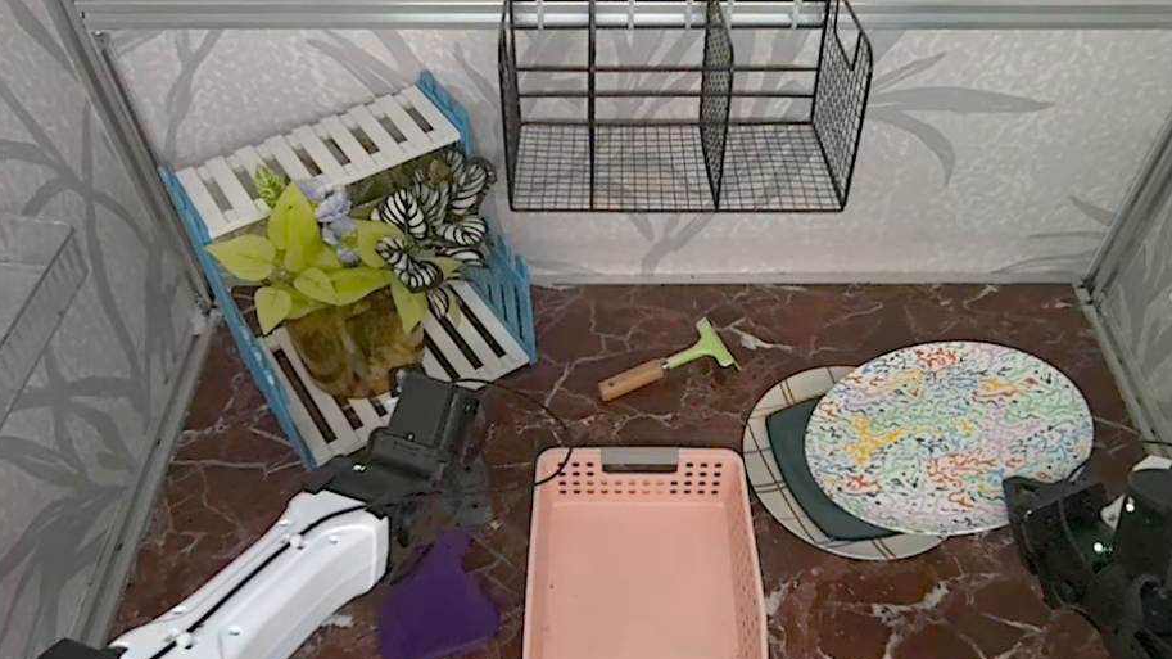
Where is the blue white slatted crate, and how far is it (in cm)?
(208, 193), 92.7 cm
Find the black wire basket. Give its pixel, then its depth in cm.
(609, 100), 107.0 cm
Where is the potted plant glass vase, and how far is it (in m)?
(349, 274), 0.932 m
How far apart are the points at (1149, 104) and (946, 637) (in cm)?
65.2
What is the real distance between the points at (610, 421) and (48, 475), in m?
0.585
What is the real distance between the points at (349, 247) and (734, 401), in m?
0.469
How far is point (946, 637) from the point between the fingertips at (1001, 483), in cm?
19.5
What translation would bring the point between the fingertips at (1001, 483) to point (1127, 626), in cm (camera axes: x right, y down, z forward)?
-0.5, 6.5, -20.9
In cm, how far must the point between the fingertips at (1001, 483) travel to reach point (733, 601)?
28.2
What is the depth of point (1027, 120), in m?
1.096
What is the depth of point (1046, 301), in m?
1.215
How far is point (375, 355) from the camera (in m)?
1.082
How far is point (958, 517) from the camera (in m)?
0.807
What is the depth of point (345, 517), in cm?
59.7
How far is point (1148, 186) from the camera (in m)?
1.131
